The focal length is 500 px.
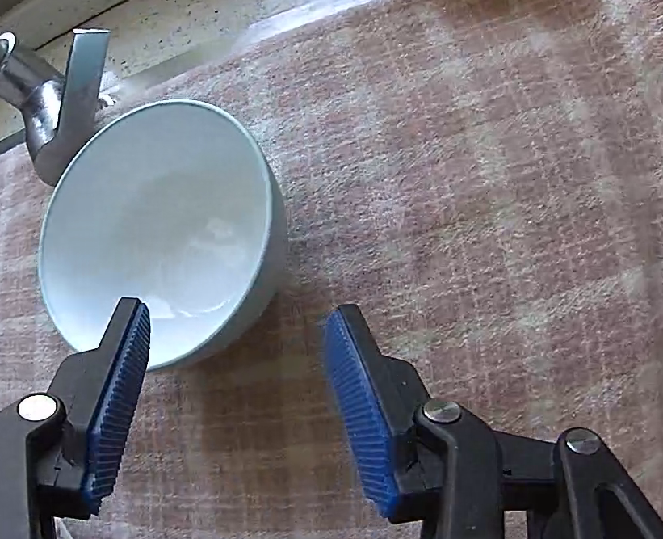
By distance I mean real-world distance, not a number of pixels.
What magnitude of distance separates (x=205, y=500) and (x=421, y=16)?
0.847 feet

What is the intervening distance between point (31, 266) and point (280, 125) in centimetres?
17.3

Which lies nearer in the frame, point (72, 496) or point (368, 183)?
point (72, 496)

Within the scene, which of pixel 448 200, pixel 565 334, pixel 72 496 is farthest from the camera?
pixel 448 200

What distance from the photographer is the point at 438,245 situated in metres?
0.207

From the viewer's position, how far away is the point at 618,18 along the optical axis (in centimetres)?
18.8

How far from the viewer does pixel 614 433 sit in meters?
0.170

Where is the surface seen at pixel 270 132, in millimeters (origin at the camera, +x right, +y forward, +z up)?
(-30, 243, 69)

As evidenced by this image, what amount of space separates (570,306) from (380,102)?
0.128 m

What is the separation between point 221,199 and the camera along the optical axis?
204 millimetres

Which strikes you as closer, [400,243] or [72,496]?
[72,496]

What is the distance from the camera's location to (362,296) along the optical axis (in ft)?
0.689

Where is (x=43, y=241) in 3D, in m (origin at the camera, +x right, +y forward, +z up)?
(-0.124, 0.191, 0.009)

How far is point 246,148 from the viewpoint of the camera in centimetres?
17.6

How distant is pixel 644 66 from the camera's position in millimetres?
183

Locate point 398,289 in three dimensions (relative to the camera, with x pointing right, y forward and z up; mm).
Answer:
(28, 206, -9)

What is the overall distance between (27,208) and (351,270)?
217 millimetres

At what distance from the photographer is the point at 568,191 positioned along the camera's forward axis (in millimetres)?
194

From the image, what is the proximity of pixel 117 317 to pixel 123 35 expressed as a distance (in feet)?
1.063

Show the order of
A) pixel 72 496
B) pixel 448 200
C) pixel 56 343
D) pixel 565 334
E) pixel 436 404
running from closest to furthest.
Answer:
pixel 72 496, pixel 436 404, pixel 565 334, pixel 448 200, pixel 56 343

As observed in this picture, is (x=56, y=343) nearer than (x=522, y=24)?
No

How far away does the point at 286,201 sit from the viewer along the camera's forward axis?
0.229m

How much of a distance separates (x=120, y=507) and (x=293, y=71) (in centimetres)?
24.4
